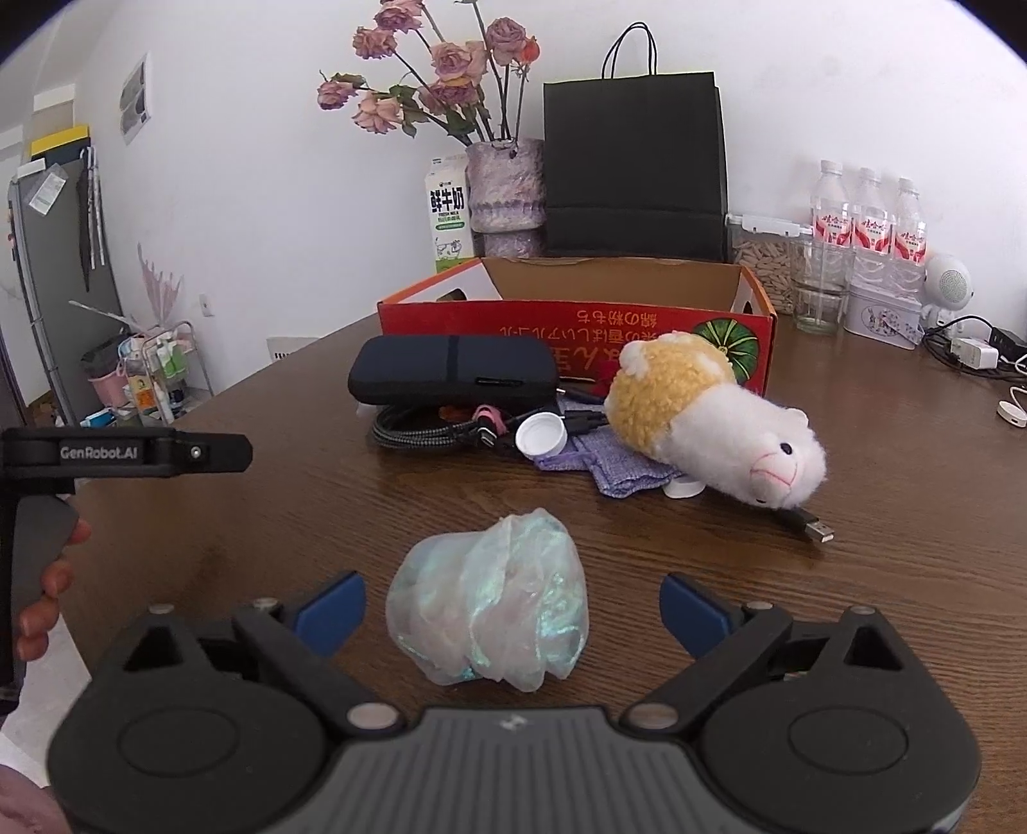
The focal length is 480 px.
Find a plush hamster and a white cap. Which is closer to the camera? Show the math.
Plush hamster: pixel (705, 421), depth ≈ 21.1 cm
White cap: pixel (542, 435), depth ≈ 28.2 cm
Depths: 21.1 < 28.2
Closer: plush hamster
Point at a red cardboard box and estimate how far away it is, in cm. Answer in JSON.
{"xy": [578, 322], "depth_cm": 34.4}
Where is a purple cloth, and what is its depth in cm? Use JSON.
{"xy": [608, 460], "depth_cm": 26.0}
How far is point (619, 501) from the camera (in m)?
0.251
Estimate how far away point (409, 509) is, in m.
0.262
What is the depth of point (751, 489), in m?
0.200
